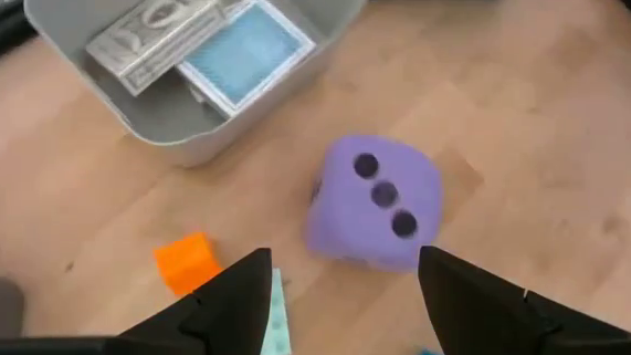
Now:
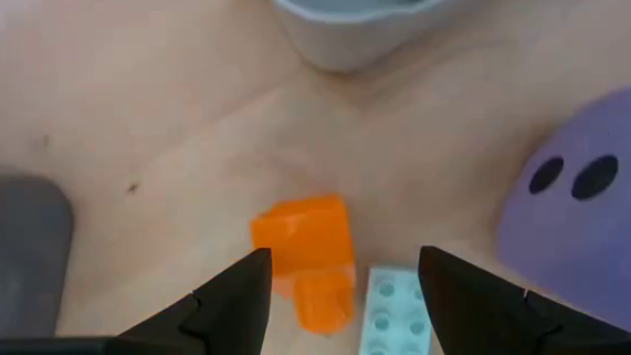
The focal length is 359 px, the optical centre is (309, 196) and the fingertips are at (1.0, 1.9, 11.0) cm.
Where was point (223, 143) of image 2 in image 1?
[130, 222]
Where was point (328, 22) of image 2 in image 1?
[167, 145]
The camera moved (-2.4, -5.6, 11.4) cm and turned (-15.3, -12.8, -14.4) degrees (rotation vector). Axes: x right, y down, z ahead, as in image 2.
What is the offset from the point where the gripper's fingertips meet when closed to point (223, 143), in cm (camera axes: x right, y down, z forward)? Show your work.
Same point in image 1: (130, 222)
Lens distortion: small
Corrected for the turn = (130, 222) rotated by (15.3, 12.8, 14.4) degrees = (228, 94)
Parallax in y = 94 - 143 = -49 px
Pixels from centre = 94 - 196 = -102 px
Depth = (focal length * move down - pixels from centre * move ahead) / parallax = (359 * (-5.6) - (-102) * 11.4) / (-49) = (-2010.4 - (-1162.8)) / (-49) = -847.6 / (-49) = 17.3 cm
Right of the camera = (x - centre x) * depth / focal length = (223 - 309) * 17.3 / 359 = -4.1 cm
Down from the camera = (y - centre y) * depth / focal length = (143 - 196) * 17.3 / 359 = -2.6 cm
From the fingertips = (right, down, depth) - fingertips = (-4.1, -2.6, 17.3) - (1.0, 1.9, 11.0) = (-5.1, -4.5, 6.3) cm
Between the fingers? no
